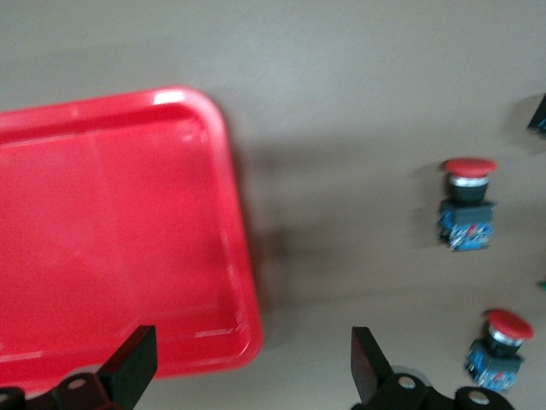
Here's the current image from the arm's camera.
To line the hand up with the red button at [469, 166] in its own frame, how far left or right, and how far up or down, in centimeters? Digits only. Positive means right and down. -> (17.2, -8.7)
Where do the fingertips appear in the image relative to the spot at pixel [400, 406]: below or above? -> above
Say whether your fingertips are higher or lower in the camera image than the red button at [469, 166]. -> lower
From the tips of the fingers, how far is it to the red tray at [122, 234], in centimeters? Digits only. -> 20.6
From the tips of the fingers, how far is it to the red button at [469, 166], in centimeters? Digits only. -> 22.6
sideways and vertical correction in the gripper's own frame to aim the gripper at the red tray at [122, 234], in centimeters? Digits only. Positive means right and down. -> (-13.6, -2.4)
